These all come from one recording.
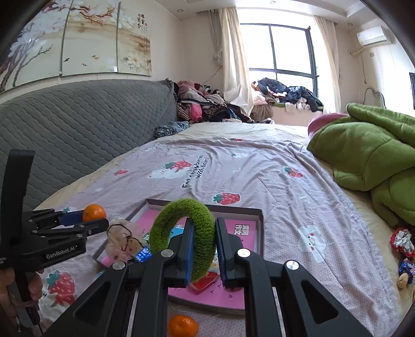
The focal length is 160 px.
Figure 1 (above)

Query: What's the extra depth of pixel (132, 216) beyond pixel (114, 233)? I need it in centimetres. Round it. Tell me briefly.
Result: About 12cm.
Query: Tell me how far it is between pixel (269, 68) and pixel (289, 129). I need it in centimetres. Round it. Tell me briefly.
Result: 228cm
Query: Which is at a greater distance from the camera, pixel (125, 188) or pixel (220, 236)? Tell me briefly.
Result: Pixel (125, 188) is more distant.
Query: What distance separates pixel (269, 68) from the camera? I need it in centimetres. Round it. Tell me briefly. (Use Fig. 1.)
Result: Approximately 245cm.
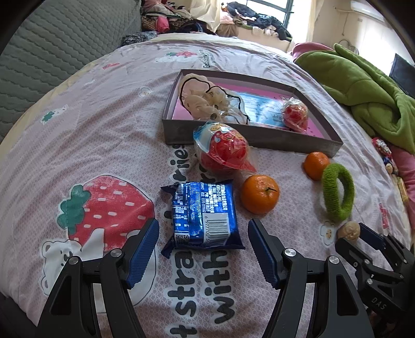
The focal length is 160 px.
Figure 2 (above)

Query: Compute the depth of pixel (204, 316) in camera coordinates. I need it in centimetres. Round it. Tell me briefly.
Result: Approximately 9cm.
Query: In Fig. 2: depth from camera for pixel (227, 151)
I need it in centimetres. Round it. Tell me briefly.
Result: 14cm, roughly.
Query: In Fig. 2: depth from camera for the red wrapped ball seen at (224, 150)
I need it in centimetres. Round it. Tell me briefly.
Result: Roughly 14cm.
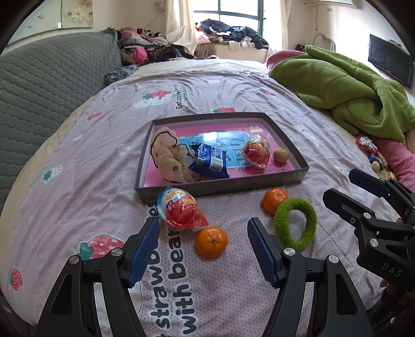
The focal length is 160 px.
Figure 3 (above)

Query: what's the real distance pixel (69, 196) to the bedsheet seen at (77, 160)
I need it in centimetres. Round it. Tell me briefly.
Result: approx 12cm
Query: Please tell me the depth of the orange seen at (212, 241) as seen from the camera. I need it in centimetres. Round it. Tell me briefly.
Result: Roughly 17cm from the viewpoint.
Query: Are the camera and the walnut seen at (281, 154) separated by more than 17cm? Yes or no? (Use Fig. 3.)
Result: Yes
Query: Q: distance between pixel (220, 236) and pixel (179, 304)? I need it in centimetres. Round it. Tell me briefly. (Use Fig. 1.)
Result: ~18cm
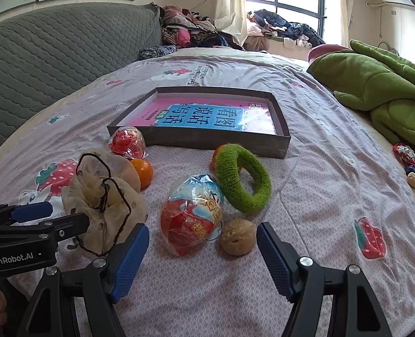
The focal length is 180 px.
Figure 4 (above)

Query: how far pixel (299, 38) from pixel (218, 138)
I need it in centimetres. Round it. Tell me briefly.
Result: They're about 294cm apart.
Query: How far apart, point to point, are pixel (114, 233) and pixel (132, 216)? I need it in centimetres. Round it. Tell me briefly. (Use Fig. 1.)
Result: About 12cm apart.
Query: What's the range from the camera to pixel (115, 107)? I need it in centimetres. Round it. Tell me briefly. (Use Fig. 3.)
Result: 50cm.
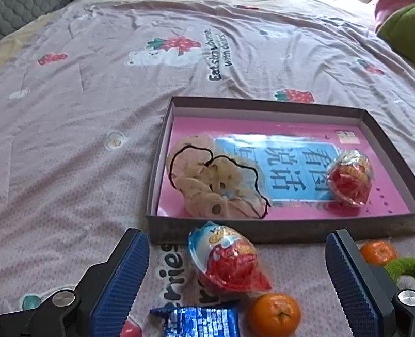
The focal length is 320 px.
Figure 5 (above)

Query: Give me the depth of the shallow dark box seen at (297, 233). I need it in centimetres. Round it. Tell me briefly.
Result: The depth is 29cm.
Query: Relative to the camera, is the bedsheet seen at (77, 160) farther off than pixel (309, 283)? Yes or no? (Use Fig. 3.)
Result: Yes
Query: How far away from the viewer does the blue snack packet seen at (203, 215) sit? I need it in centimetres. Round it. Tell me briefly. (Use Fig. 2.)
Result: Somewhere near 12cm.
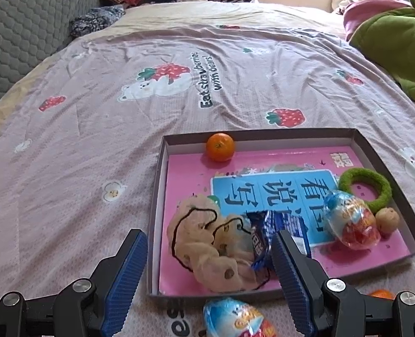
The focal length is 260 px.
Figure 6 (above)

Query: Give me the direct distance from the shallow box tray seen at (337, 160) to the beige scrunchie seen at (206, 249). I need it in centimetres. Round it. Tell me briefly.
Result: approx 25cm
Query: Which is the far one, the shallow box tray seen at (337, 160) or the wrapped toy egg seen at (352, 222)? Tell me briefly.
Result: The shallow box tray.
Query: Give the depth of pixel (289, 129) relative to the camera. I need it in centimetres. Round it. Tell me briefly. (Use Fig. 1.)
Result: The camera is 121cm from pixel (289, 129).
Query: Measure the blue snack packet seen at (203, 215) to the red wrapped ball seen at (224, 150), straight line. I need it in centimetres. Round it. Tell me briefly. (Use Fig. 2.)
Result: It's about 6cm.
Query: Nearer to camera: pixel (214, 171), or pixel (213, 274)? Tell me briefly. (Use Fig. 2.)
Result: It looks like pixel (213, 274) is nearer.
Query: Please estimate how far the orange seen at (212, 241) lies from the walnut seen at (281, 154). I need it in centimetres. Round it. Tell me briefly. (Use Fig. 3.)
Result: I get 21cm.
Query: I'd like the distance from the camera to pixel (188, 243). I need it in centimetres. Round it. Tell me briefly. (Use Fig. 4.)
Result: It's 14cm away.
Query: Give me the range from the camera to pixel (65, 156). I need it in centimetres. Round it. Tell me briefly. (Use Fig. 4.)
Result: Approximately 26cm.
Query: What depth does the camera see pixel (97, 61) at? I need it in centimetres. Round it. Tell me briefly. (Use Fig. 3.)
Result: 78cm or so.
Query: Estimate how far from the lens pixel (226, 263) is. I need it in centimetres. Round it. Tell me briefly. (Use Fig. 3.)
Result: Somewhere near 18cm.
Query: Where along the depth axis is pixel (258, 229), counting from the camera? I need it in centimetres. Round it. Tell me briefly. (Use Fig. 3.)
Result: Its depth is about 10cm.
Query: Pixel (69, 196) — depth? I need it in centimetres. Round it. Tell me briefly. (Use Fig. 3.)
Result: Close to 24cm.
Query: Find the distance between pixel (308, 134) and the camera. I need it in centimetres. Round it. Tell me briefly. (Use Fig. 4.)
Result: About 31cm.
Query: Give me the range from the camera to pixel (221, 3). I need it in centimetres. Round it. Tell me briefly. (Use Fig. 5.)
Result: It's about 93cm away.
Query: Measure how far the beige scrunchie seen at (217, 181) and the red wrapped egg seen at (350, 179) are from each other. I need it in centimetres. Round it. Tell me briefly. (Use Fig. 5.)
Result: I'd say 14cm.
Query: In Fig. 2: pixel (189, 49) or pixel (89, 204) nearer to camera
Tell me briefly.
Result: Pixel (89, 204) is nearer.
